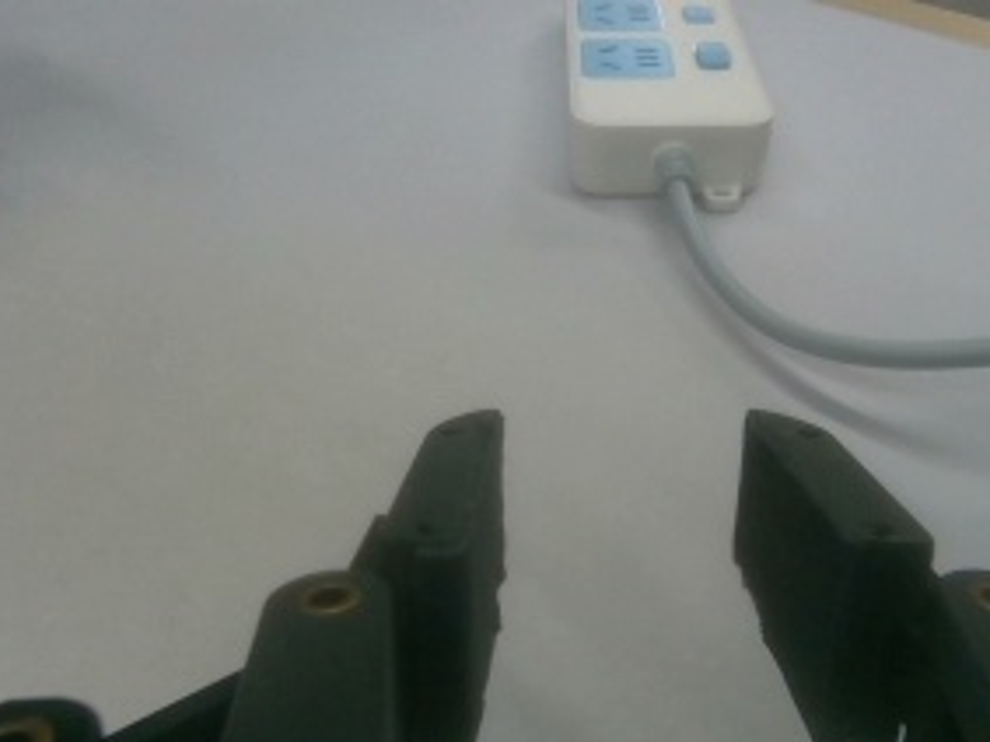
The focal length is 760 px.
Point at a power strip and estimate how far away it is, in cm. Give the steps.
Pixel: (662, 71)
Edges: (571, 105), (771, 105)
Size in the image = 771 - 571 = 200 px
True size ≈ 7.0 cm
Distance = focal length * true size / size in the image = 760 * 7.0 / 200 = 26.6 cm
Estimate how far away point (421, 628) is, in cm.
7.2
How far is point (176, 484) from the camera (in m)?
0.195
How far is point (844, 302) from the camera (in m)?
0.240
